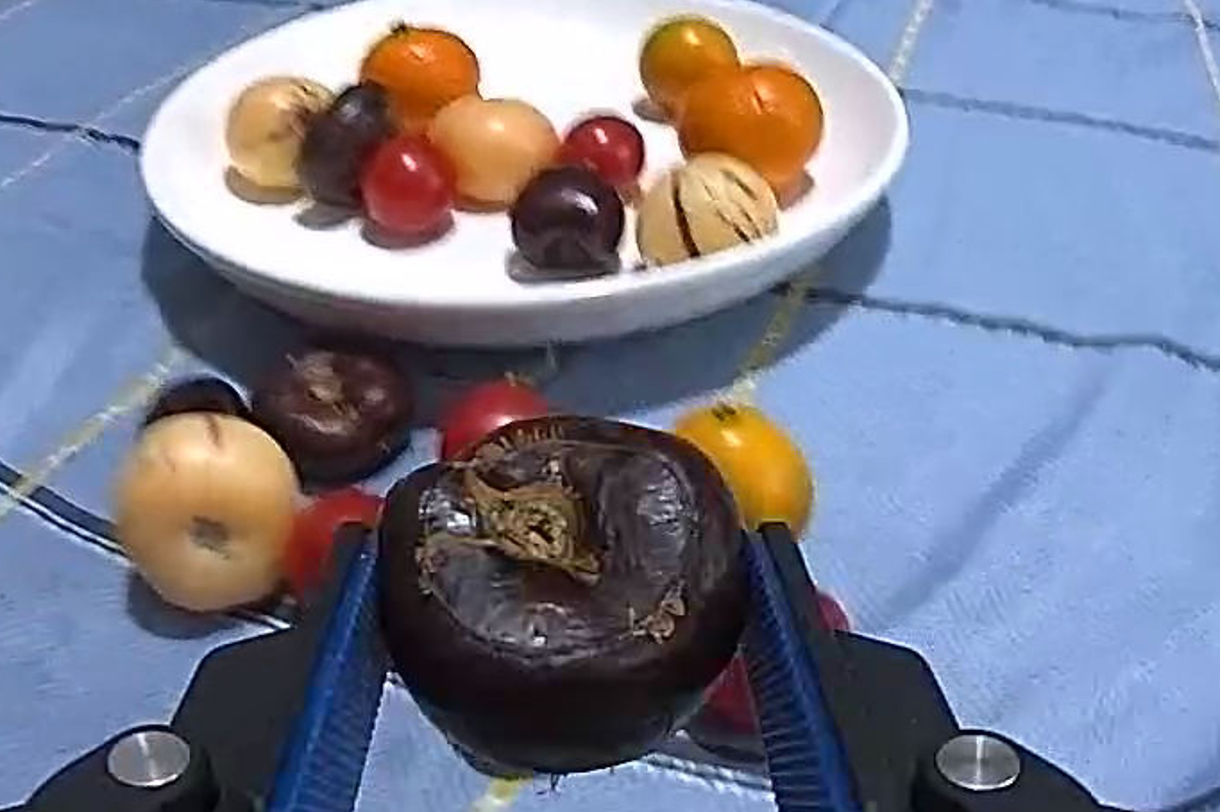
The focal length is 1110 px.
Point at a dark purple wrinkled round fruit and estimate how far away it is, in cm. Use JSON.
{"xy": [557, 585], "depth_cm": 10.8}
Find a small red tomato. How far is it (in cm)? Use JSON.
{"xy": [406, 181], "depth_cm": 33.4}
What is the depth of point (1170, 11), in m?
0.547
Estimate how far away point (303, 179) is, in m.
0.349
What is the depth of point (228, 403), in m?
0.263
